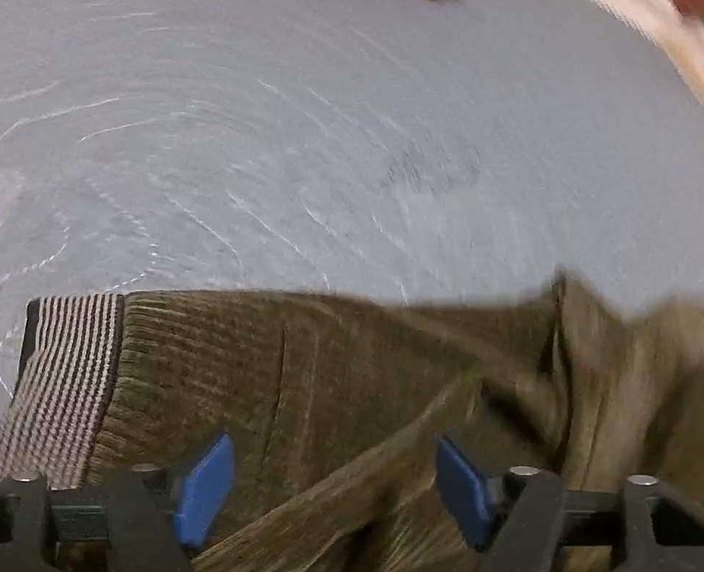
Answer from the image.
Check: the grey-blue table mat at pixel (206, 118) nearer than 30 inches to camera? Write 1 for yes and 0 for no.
1
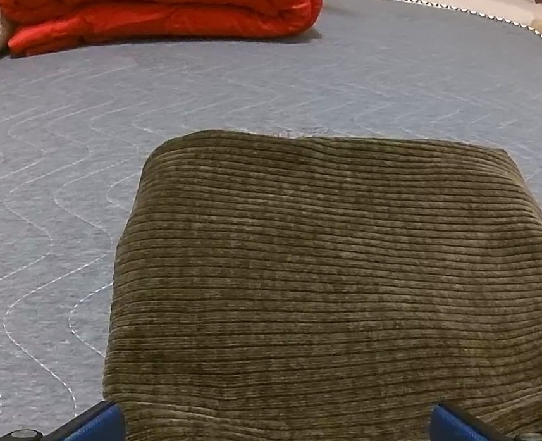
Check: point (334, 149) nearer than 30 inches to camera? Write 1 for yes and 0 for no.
1
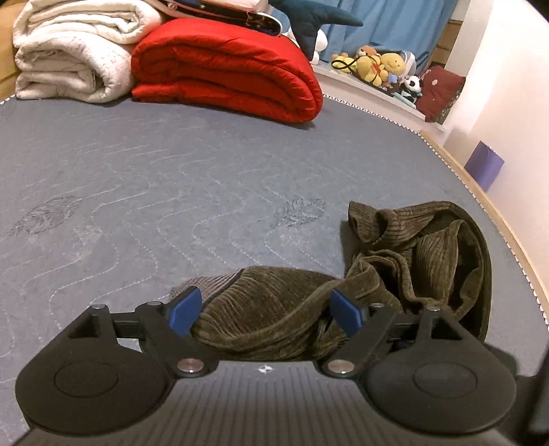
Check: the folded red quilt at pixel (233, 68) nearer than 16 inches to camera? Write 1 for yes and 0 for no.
0
